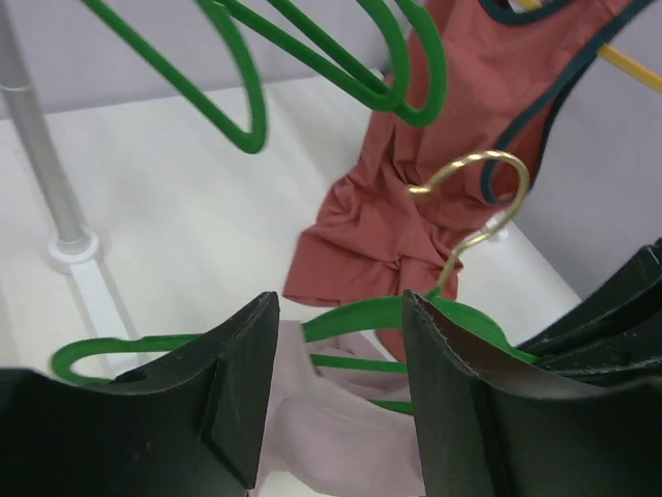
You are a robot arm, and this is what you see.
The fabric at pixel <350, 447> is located 185 mm from the end effector's fingertips.
